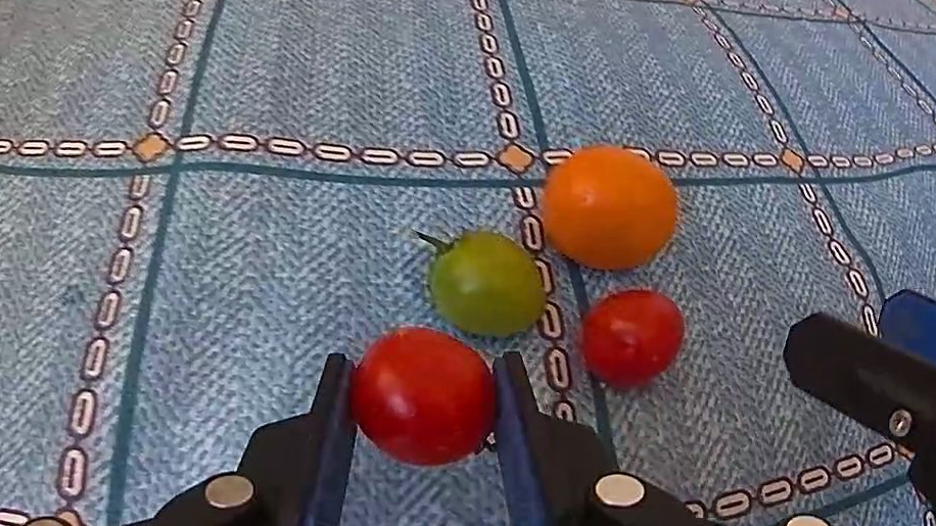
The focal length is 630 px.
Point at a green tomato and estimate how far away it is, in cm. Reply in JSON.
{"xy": [484, 281], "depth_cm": 16.2}
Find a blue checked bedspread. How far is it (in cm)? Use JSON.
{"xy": [22, 253], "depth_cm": 17.0}
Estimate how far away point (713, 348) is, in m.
0.18
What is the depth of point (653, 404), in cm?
16.4
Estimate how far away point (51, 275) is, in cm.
16.7
